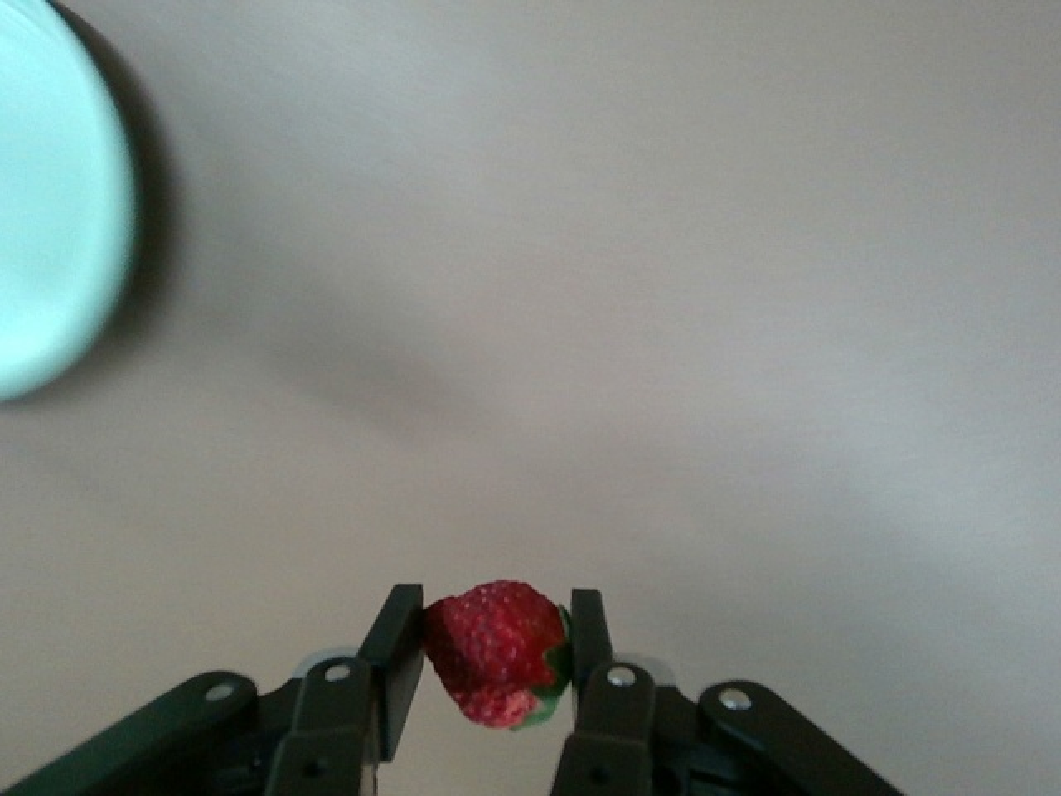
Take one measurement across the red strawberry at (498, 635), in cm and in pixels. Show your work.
Actual size ≈ 3.2 cm
Edges: (498, 581), (498, 728)
Size in pixels = 728 - 581 = 147 px
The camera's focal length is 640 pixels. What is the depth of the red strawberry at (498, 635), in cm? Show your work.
Distance = focal length × actual size / size in pixels = 640 × 3.2 / 147 = 13.9 cm
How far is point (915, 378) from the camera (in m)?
0.283
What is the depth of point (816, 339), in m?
0.283
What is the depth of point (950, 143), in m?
0.265
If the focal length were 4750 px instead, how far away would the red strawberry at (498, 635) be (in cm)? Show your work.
Distance = focal length × actual size / size in pixels = 4750 × 3.2 / 147 = 103.4 cm
